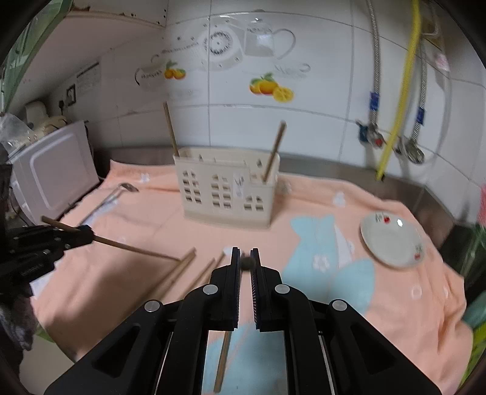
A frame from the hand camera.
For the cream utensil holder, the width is 0.187 m.
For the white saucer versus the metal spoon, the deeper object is the metal spoon.
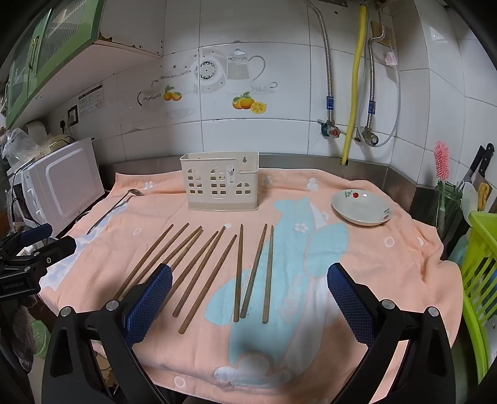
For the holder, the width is 0.190 m.
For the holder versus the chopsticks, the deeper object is the holder.
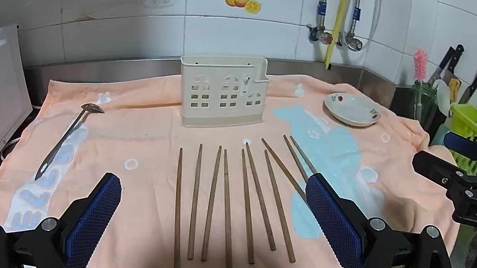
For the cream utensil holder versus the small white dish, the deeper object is the small white dish.
